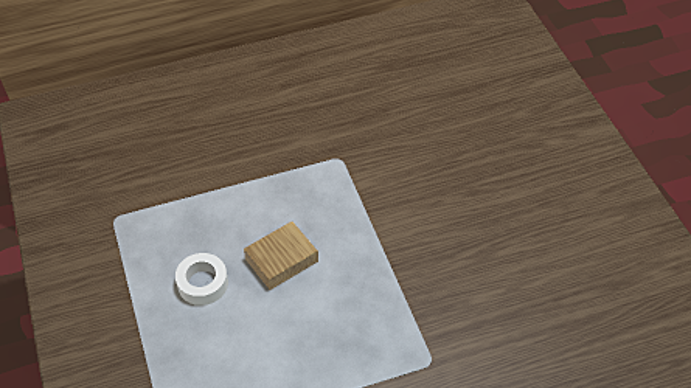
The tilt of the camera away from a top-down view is 38 degrees.
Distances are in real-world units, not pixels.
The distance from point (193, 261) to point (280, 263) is 9 centimetres.
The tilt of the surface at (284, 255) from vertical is 90 degrees.
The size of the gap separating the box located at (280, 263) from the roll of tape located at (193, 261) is 3 centimetres.
